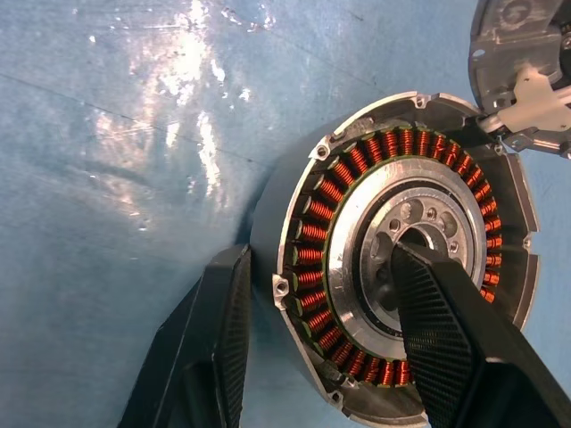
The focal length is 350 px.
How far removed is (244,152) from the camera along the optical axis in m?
0.115

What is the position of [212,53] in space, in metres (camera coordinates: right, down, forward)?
(-0.022, -0.052, 0.113)

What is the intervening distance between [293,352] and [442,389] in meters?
0.038

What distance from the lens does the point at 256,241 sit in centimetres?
10.1

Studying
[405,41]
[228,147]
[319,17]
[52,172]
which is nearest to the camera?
[52,172]

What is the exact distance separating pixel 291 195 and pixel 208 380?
0.047 meters

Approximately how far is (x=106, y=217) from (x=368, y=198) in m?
0.073

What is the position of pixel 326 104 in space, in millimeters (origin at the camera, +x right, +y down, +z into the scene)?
(18, -41, 132)

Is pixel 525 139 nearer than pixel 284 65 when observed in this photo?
Yes

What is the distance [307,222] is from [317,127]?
1.85 inches

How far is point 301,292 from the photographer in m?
0.096

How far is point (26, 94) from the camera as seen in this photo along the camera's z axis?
0.088 meters

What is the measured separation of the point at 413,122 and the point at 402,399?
8.6 centimetres

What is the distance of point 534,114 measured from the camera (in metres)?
0.098

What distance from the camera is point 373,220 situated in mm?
101

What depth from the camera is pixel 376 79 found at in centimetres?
14.6

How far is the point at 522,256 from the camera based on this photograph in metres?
0.122

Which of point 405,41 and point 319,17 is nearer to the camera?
point 319,17

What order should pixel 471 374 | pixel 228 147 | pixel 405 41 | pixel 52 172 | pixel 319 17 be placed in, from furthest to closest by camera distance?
pixel 405 41 > pixel 319 17 > pixel 228 147 > pixel 52 172 > pixel 471 374

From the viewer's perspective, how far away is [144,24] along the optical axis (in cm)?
10.3

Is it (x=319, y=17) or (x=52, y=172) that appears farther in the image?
(x=319, y=17)

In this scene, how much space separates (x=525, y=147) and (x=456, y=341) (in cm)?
7.4

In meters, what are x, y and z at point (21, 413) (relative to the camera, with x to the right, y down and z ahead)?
(-0.063, 0.049, 0.085)
